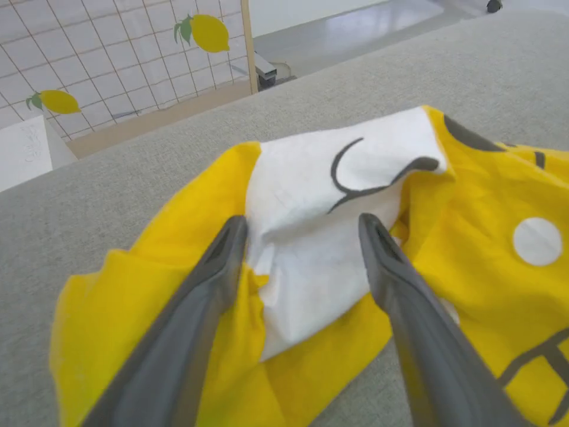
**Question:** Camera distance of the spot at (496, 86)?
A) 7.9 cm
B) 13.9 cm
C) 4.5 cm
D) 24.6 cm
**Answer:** D) 24.6 cm

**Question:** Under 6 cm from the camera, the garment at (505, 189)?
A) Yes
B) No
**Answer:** B) No

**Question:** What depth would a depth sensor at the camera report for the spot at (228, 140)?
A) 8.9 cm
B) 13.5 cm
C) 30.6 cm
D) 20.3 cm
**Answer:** D) 20.3 cm

